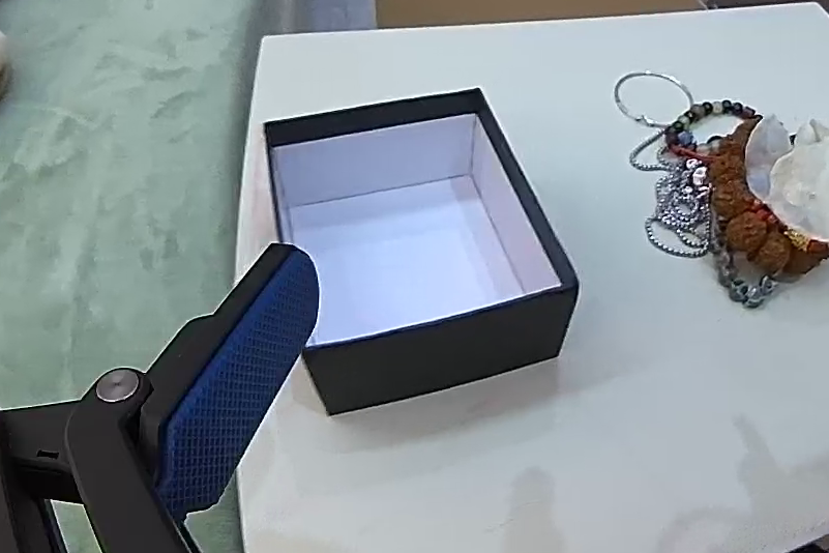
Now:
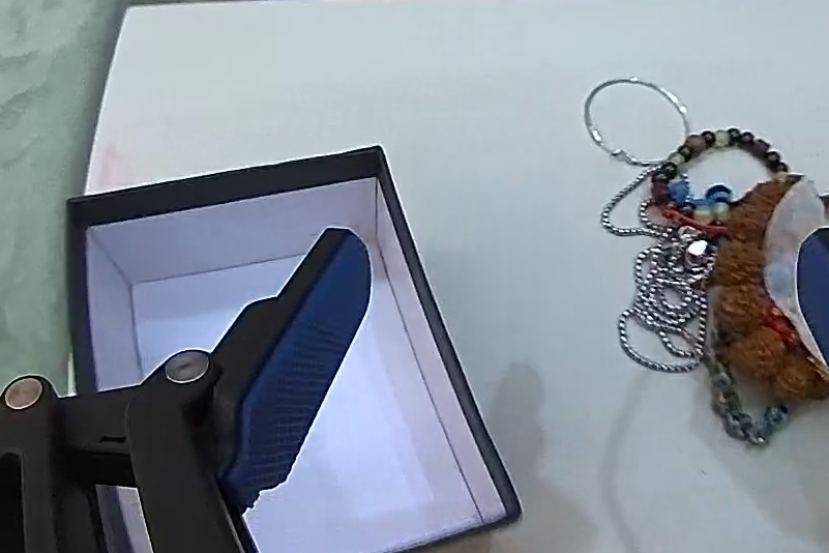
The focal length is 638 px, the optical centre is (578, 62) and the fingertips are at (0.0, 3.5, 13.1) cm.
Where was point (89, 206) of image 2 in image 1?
[275, 129]
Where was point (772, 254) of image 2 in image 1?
[752, 165]
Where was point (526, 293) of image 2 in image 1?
[577, 207]
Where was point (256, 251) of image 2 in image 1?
[382, 178]
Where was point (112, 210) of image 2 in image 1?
[290, 133]
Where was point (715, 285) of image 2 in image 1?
[713, 193]
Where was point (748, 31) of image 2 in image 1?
[735, 37]
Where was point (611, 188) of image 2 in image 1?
[636, 141]
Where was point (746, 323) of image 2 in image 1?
[734, 208]
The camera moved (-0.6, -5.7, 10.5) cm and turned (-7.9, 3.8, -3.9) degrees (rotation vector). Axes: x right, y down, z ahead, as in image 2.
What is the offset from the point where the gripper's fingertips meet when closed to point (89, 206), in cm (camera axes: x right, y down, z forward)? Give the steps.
In image 1: (275, 129)
Lens distortion: too large to triangulate
Depth by eye ≈ 14.0 cm
Right of the camera ≈ -14.1 cm
Down from the camera ≈ 4.1 cm
Offset = (right, down, depth) - fingertips = (-14.1, 4.1, 14.0) - (0.0, 3.5, 13.1) = (-14.1, 0.6, 0.9) cm
Is that point where the fingertips would close? no
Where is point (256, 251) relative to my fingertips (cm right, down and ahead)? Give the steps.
In image 1: (382, 178)
Lens distortion: too large to triangulate
Depth by eye ≈ 19.0 cm
Right of the camera ≈ -11.0 cm
Down from the camera ≈ 6.4 cm
Offset = (right, down, depth) - fingertips = (-11.0, 6.4, 19.0) - (0.0, 3.5, 13.1) = (-11.0, 2.9, 5.9) cm
Is that point where the fingertips would close? no
